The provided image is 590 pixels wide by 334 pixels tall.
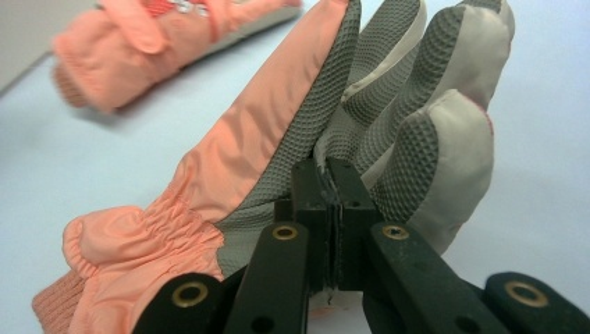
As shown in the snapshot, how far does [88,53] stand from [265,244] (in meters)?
0.22

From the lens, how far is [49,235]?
7.73 inches

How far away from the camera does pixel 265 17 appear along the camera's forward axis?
249 mm

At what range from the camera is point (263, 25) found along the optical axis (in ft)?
0.83

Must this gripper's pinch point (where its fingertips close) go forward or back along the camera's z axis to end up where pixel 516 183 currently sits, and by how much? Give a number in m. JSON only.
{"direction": "forward", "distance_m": 0.058}

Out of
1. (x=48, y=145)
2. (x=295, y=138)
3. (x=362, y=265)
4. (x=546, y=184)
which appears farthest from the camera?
(x=48, y=145)

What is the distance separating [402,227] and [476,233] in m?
0.12

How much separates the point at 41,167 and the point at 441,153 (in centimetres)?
27.4

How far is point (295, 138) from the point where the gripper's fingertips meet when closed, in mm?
19

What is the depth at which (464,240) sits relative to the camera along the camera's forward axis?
163 mm

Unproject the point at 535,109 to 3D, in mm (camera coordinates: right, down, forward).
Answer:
(153, -37, 191)

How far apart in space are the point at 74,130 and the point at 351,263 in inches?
10.09

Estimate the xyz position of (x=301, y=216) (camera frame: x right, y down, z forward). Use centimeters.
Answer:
(0.2, 1.3, 7.8)

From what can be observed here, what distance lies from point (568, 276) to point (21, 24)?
51.2 cm

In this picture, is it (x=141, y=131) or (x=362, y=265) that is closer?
(x=362, y=265)

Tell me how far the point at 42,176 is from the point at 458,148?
10.68 inches

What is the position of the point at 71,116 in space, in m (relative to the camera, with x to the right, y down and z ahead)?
(-0.185, -0.042, 0.249)

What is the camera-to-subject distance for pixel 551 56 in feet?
0.69

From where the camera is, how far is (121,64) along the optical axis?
0.22 metres

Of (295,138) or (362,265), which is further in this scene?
(295,138)

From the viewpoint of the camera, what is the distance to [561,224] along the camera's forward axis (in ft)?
0.51

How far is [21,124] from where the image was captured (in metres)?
0.25

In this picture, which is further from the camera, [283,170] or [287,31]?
[287,31]

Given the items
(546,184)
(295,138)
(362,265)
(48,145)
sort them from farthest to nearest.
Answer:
(48,145) > (546,184) > (295,138) > (362,265)

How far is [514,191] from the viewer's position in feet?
0.55

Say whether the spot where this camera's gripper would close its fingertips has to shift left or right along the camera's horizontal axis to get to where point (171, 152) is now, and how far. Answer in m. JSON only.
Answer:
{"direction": "left", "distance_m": 0.096}

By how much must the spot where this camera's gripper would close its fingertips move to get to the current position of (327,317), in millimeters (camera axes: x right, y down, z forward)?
(7, 67, 35)
